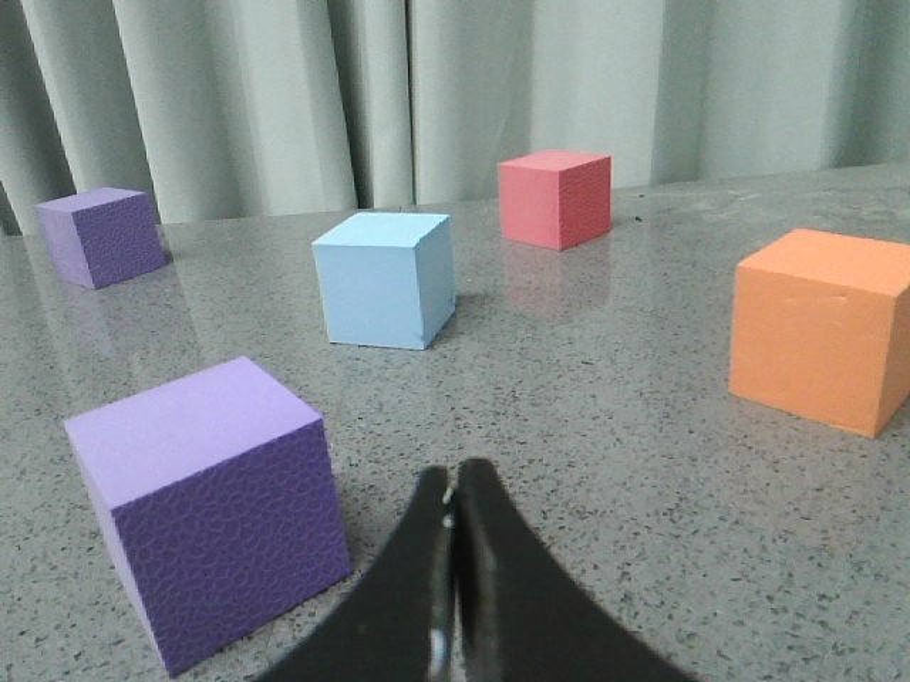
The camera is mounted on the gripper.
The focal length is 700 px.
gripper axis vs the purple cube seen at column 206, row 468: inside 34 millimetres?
No.
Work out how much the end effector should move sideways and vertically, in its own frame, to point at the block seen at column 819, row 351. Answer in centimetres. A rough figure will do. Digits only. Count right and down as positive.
[14, 4]
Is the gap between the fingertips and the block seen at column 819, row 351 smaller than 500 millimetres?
Yes.
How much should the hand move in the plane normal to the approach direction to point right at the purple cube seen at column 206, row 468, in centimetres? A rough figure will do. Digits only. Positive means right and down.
[-7, 3]
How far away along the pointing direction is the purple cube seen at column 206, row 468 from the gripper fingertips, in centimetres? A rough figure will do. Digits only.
7
